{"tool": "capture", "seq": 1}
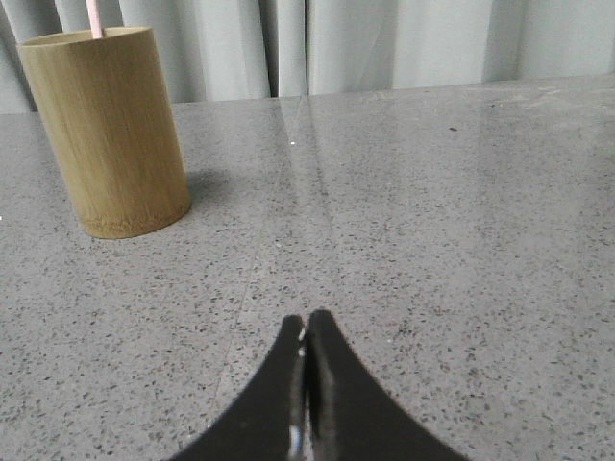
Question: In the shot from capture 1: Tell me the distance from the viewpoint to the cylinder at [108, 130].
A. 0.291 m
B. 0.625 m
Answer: A

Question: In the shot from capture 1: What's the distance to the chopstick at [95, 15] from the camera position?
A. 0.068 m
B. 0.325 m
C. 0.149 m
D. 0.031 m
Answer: B

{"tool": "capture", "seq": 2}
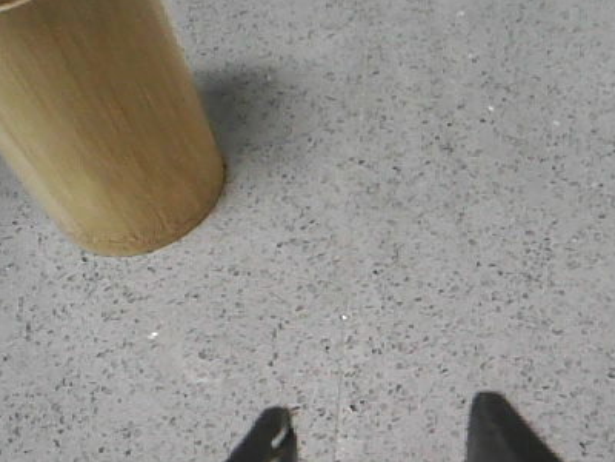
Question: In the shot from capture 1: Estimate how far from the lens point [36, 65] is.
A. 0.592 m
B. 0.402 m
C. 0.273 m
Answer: C

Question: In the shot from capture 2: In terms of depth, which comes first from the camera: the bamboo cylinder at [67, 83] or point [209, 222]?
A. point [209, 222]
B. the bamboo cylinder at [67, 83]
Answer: B

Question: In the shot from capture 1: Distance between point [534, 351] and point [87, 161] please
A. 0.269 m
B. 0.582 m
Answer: A

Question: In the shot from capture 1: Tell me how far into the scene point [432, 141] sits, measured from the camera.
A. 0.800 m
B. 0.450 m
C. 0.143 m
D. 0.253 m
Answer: B

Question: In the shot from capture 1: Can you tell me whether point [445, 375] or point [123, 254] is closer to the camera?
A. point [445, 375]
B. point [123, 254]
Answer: A

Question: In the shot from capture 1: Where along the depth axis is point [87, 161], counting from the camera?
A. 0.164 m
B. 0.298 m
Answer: B

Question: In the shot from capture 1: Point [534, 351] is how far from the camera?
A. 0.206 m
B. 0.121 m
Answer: A

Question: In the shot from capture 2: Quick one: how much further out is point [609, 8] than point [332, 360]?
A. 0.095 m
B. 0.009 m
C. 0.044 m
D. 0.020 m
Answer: A

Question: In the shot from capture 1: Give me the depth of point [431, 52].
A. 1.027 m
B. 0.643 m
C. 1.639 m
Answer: B

